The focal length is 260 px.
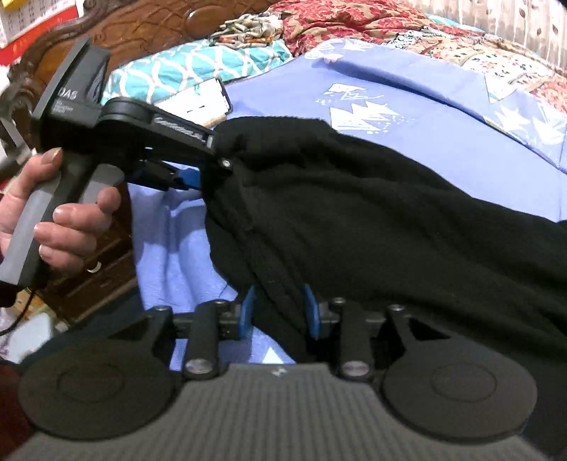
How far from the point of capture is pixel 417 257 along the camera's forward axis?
14.4 cm

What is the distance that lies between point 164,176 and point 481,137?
44.4 cm

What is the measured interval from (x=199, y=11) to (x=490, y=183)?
3.486 feet

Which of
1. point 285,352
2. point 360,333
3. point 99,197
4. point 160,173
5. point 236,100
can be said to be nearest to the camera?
point 360,333

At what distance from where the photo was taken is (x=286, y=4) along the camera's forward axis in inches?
32.47

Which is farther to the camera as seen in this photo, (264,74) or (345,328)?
(264,74)

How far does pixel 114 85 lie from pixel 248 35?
43.9 cm

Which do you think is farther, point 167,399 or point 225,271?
point 225,271

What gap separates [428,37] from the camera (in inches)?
19.82

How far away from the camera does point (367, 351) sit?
2.43 inches

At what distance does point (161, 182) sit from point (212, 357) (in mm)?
218

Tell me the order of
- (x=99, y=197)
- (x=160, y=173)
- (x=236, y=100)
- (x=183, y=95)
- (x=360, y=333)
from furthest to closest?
(x=236, y=100)
(x=183, y=95)
(x=160, y=173)
(x=99, y=197)
(x=360, y=333)

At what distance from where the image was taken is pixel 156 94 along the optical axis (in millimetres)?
570

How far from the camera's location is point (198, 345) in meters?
0.066

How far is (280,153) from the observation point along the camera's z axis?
0.227 meters

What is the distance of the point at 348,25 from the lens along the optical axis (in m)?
0.709

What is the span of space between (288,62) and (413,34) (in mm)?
407

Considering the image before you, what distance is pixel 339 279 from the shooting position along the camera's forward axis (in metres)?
0.146

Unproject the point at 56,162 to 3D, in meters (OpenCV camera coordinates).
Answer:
(-0.159, -0.048, 0.137)

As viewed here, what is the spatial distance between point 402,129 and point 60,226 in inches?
16.16

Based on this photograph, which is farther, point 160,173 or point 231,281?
point 160,173

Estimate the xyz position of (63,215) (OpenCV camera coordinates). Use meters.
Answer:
(-0.150, -0.010, 0.141)

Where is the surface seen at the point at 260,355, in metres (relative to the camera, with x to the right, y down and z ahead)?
(-0.009, 0.069, 0.134)
